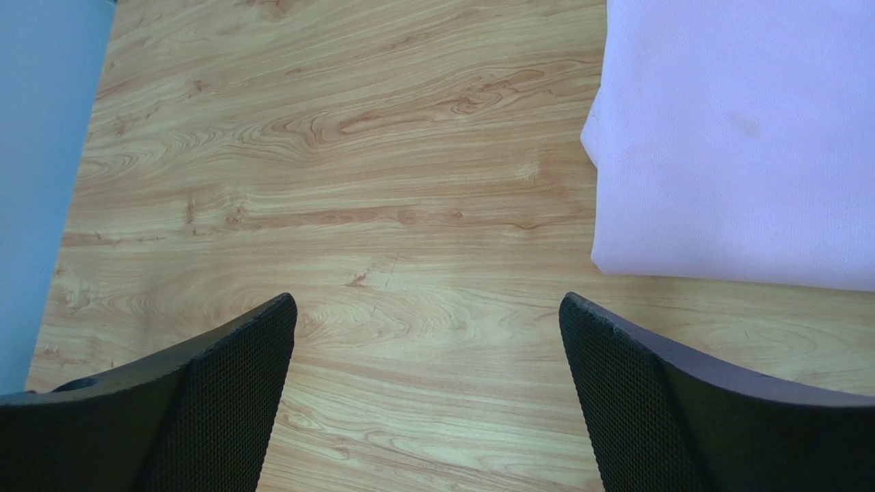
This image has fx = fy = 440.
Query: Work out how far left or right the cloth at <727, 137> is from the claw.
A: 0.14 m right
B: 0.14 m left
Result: A: 0.14 m right
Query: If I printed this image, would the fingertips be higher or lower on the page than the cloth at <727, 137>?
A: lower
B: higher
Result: A: lower
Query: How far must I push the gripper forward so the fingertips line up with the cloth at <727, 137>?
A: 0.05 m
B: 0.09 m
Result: B: 0.09 m
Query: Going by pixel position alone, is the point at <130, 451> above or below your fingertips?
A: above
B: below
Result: B: below
